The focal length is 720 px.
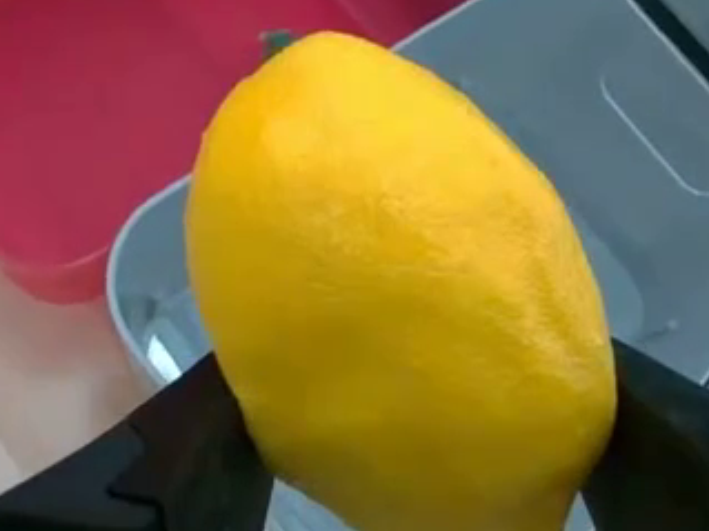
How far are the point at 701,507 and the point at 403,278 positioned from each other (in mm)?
37

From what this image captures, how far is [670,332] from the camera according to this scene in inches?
10.42

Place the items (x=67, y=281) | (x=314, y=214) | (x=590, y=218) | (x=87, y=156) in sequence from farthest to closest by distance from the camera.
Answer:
1. (x=590, y=218)
2. (x=87, y=156)
3. (x=67, y=281)
4. (x=314, y=214)

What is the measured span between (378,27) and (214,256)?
0.235m

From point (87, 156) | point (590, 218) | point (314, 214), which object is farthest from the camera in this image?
point (590, 218)

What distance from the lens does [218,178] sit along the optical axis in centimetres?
7.8

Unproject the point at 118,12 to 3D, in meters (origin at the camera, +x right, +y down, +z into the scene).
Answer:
(-0.088, -0.094, 0.264)

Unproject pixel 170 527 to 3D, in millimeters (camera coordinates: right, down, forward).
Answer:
(-16, 23, 63)

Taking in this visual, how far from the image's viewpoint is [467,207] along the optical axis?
7.6 centimetres

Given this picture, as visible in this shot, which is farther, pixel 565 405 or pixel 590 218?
pixel 590 218

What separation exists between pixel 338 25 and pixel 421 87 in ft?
0.735

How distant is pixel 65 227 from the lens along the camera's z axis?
0.233 m

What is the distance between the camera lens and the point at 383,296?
75mm

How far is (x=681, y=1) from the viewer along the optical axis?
1.662 m

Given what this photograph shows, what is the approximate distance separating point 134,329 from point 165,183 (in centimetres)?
10.4

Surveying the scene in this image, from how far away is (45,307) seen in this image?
0.224m

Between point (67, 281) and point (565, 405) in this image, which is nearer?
point (565, 405)

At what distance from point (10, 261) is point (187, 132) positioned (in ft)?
0.353

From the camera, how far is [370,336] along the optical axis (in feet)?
0.251

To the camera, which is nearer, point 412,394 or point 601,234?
point 412,394

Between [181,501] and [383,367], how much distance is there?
0.080 feet

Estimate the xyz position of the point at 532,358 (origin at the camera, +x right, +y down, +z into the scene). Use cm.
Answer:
(1.9, 1.0, 7.7)

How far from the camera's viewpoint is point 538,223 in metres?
0.080
